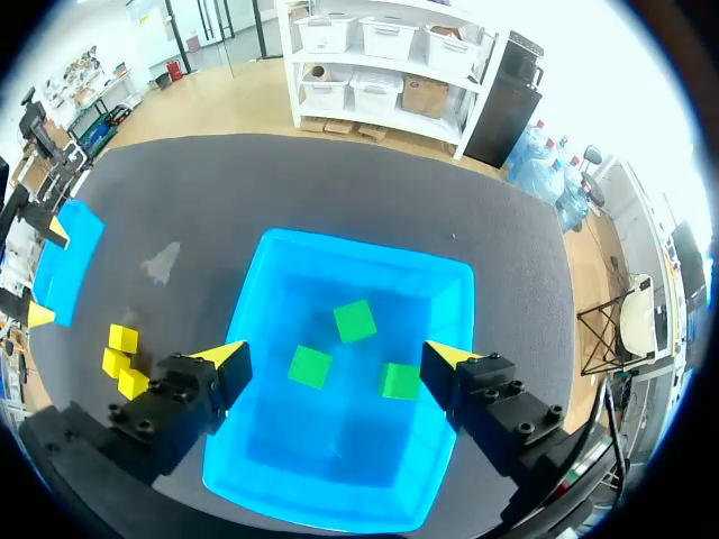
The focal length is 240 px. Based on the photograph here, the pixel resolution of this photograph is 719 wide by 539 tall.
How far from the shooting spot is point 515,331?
0.702ft

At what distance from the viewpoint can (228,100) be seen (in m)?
1.635

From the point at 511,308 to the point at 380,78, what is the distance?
1.412m

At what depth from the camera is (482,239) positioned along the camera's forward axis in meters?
0.260

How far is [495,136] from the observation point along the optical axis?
42.54 inches

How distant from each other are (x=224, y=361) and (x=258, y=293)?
102mm

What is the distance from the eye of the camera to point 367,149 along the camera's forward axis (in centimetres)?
31.8

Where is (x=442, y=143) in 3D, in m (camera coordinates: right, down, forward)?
(0.638, -0.785, 1.335)

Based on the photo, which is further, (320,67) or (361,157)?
(320,67)

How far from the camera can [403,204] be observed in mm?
278

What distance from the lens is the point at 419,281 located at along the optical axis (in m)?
0.193

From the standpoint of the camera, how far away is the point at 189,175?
1.019 feet

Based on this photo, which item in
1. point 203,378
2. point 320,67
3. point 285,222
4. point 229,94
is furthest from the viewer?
point 229,94

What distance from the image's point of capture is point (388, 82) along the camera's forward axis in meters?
1.046

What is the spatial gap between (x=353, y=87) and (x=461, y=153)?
762mm

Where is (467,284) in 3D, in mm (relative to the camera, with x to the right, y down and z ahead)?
(94, 17, 165)

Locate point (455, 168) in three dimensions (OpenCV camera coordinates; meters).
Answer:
(0.164, -0.138, 0.307)

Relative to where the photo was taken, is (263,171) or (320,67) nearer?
(263,171)

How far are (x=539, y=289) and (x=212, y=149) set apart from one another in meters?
0.546

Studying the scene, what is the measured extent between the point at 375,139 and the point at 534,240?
130.4 cm

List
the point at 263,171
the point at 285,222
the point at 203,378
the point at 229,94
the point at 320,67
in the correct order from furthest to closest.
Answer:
the point at 229,94
the point at 320,67
the point at 263,171
the point at 285,222
the point at 203,378

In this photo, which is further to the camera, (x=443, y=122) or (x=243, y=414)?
(x=443, y=122)

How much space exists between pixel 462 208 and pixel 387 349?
0.203 metres
